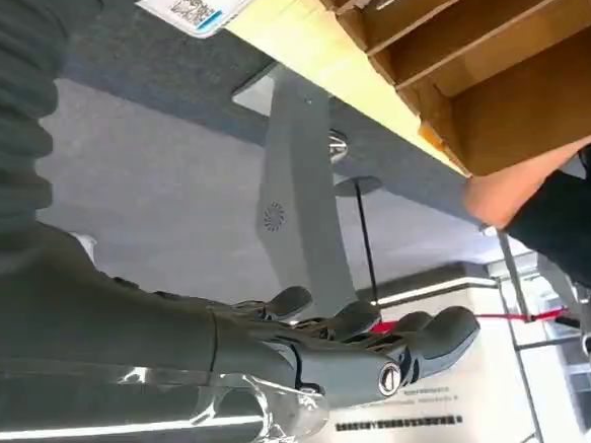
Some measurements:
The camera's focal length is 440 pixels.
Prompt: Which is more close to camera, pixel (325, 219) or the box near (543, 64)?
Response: The nearer one is the box near (543, 64).

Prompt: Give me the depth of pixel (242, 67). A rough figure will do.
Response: 1.5 m from the camera.

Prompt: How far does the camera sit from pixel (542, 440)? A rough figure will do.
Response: Pixel (542, 440) sits about 5.1 m away.

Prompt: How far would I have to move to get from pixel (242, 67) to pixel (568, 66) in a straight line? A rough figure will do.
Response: approx 1.3 m

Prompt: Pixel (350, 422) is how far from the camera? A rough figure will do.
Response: Looks like 5.7 m.

